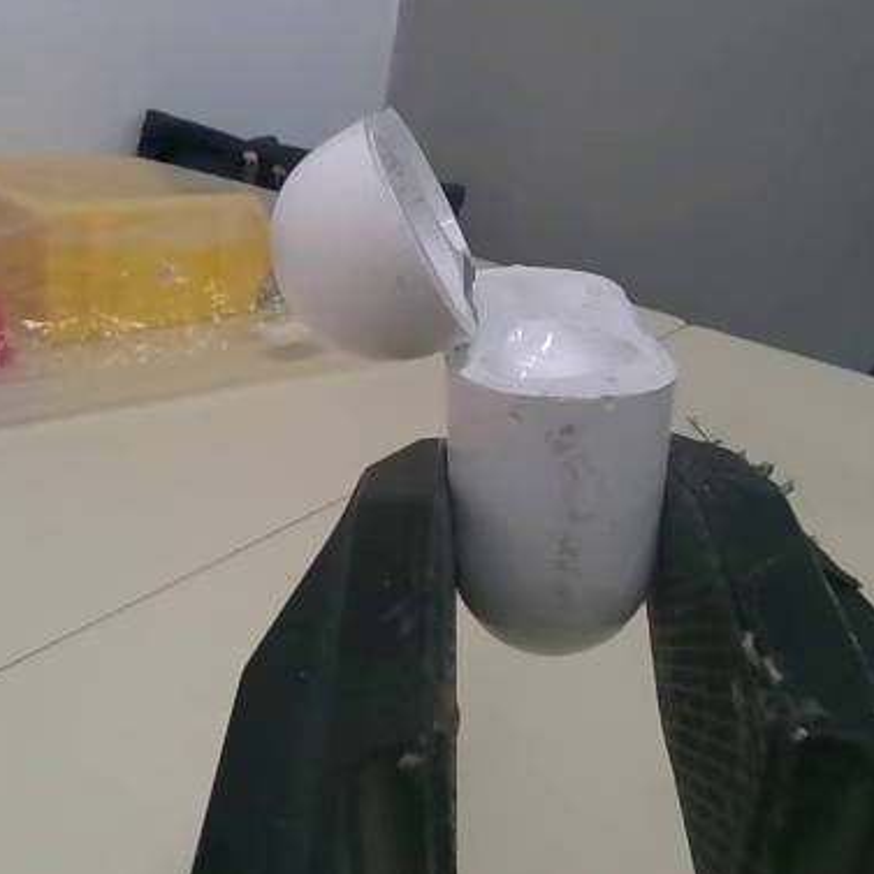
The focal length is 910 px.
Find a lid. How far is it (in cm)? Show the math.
Position in the image: (374, 270)
Edges: (315, 149), (419, 356)
Size in pixels = √((419 − 315)² + (356 − 149)²) = 232 px
Real size ≈ 2.0 cm
Distance = focal length × real size ÷ size in pixels = 910 × 2.0 ÷ 232 = 7.8 cm
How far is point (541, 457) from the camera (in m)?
0.076
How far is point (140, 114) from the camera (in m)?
0.759
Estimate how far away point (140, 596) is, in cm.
29.7
